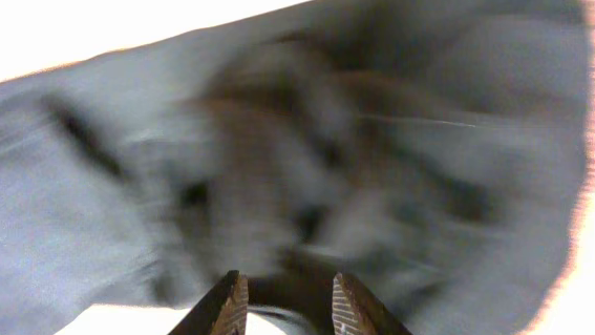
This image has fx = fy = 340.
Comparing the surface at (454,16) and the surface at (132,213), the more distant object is the surface at (132,213).
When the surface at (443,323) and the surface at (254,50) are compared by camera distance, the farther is the surface at (443,323).
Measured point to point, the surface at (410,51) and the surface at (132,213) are 0.176 metres apart.
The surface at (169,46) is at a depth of 0.157 metres.
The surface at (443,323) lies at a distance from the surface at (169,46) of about 0.225 metres.
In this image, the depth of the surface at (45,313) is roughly 0.224 metres.
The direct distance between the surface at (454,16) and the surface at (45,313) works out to 0.295 metres.
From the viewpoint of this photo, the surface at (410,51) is 0.146 metres away.
